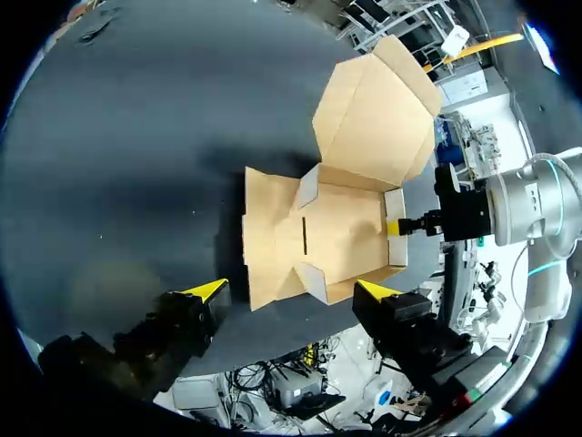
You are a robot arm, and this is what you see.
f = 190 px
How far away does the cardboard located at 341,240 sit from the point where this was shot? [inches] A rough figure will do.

About 10 inches from the camera.

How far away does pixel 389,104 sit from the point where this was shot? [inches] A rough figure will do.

About 7 inches from the camera.

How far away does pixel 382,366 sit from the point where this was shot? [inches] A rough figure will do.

About 61 inches from the camera.

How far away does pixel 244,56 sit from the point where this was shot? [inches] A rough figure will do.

About 8 inches from the camera.

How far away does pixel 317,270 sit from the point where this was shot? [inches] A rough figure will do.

About 7 inches from the camera.

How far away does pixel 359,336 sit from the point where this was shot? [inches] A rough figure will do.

About 55 inches from the camera.

